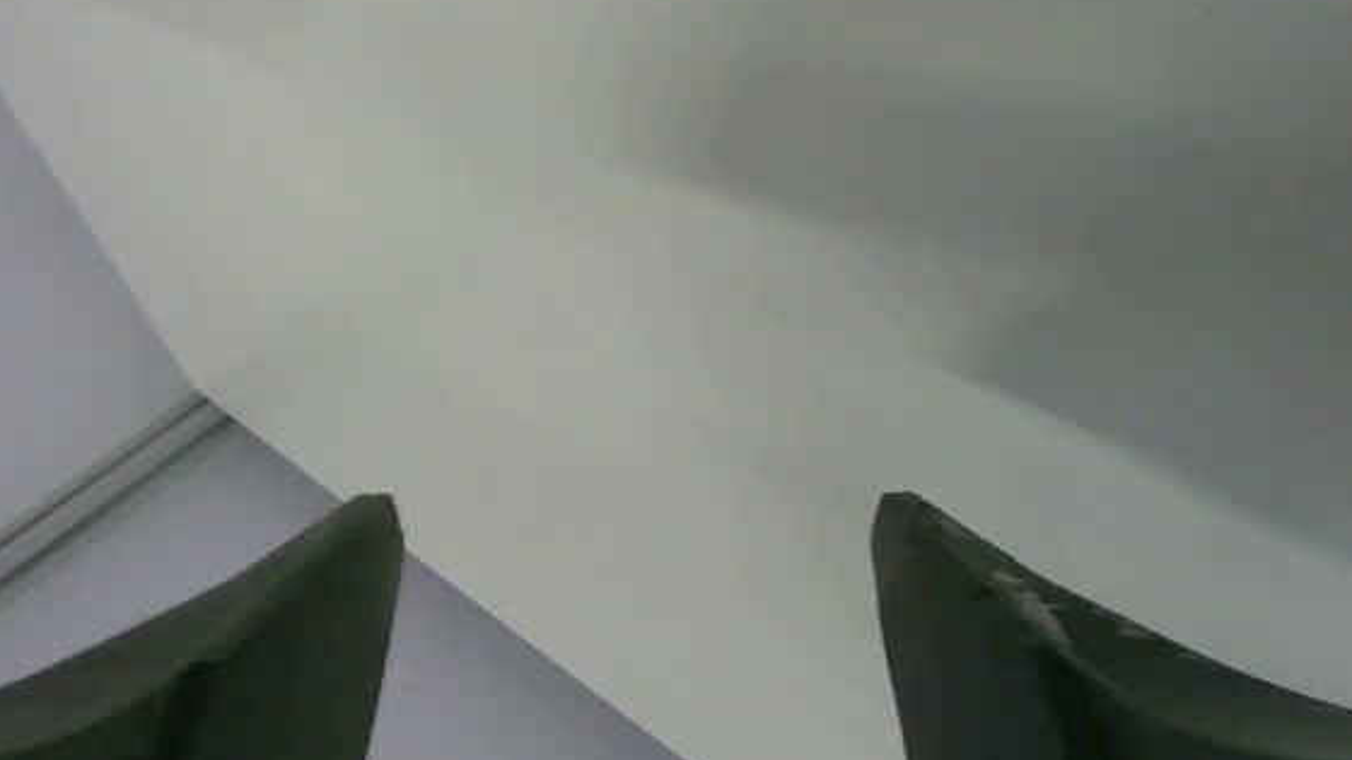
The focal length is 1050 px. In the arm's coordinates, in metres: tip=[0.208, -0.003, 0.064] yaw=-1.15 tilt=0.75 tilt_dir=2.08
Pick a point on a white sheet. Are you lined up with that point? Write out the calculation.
White sheet: at (706, 170)
Where the gripper would land, going straight down: (858, 289)
Error right in the picture ≈ -0.033 m
Error up in the picture ≈ 0.007 m
Picture right, in the arm's axes = (cos(yaw), sin(yaw)) = (cos(-1.15), sin(-1.15)) = (0.408, -0.913)
Picture up, in the arm's axes = (-sin(yaw), cos(yaw)) = (0.913, 0.408)
Move = error right · picture right + error up · picture up = -0.033 · (0.408, -0.913) + 0.007 · (0.913, 0.408) = (-0.007, 0.033) m
Goal = tip + move = (0.208, -0.003) + (-0.007, 0.033) = (0.201, 0.030) m
Distance to move = √((-0.007)² + 0.033²) = 0.034 m
Lined up (within 0.02 m)? 0.034 ≥ 0.02, so no
